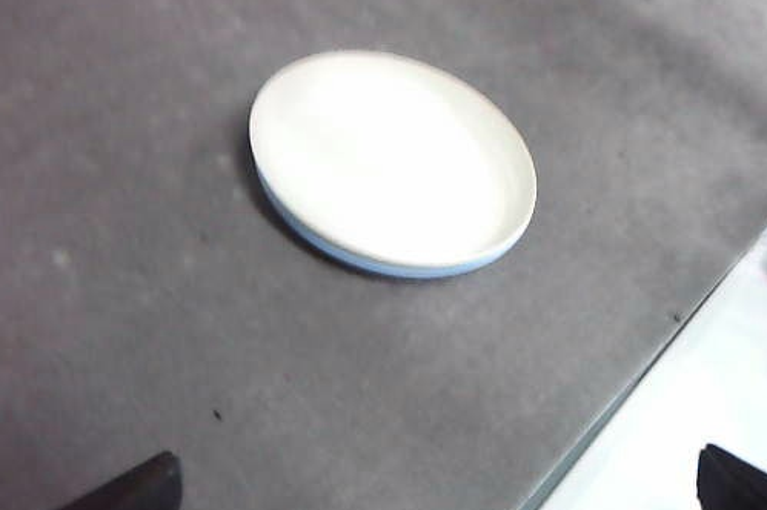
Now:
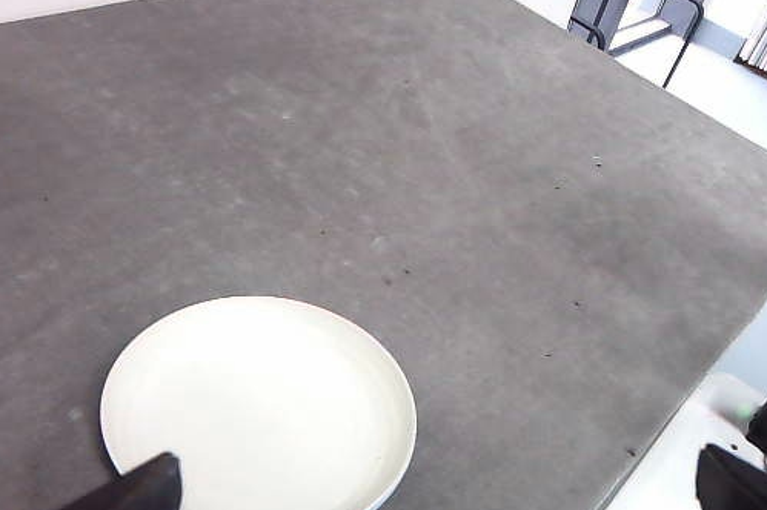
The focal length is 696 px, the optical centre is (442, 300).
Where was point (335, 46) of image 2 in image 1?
out of view
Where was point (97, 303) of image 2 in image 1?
[81, 135]
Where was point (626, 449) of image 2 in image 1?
[670, 314]
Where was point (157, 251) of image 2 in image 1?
[147, 78]
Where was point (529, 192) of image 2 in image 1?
[570, 27]
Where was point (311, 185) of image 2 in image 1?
[321, 8]
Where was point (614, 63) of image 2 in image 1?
out of view
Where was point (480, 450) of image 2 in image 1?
[512, 311]
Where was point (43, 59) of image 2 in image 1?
out of view
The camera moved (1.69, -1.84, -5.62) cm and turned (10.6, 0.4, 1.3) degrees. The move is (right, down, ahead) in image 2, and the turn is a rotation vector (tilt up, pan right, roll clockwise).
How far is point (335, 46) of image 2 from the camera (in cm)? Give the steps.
In image 1: out of view, so can't triangulate
Depth ~ 89.7 cm
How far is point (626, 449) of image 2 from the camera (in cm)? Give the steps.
In image 1: (670, 314)
Lens distortion: small
Without the rotation = (670, 314) rotated by (-10.6, -0.4, -1.3) degrees = (671, 439)
Parallax in x = 671 - 626 = 45 px
Pixels from centre = 671 - 442 = 229 px
Depth = (focal length * move right - pixels from centre * move ahead) / parallax = (696 * 1.69 - 229 * (-5.62)) / 45 = (1176.24 - (-1286.98)) / 45 = 2463.22 / 45 = 54.7 cm
